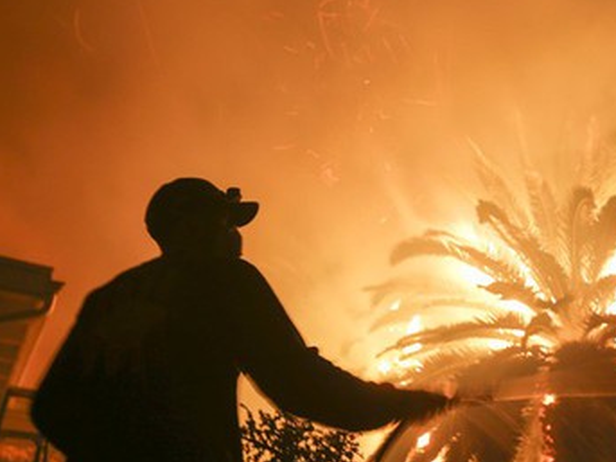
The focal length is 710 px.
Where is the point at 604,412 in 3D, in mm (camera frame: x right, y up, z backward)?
(4763, -2918, -10641)

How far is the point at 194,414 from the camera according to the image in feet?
5.10

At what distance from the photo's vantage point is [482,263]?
1301cm

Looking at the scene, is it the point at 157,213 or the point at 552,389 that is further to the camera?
the point at 552,389

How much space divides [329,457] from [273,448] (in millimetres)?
476

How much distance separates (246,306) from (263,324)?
6 cm

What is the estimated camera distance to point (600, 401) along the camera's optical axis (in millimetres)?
10744

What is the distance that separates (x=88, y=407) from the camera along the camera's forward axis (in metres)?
1.59

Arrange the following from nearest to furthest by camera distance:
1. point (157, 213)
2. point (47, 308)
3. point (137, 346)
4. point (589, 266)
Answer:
point (137, 346) → point (157, 213) → point (47, 308) → point (589, 266)

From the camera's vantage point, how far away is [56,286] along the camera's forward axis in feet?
23.4

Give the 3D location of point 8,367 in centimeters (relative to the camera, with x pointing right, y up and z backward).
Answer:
(-389, -183, -990)

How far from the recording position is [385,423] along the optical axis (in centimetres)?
166

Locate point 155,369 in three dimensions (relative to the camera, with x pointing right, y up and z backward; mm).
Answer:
(-322, -300, -1566)

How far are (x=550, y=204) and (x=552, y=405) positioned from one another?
4404 mm

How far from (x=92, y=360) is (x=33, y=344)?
25.4ft

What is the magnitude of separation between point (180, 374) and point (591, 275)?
12.5 meters

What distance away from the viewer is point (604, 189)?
13.3 m

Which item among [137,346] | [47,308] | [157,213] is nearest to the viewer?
[137,346]

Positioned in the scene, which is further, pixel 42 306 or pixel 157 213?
pixel 42 306

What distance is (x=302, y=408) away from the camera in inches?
63.5

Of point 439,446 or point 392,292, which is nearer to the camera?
point 439,446

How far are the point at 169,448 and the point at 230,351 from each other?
253mm

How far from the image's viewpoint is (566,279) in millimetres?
12737
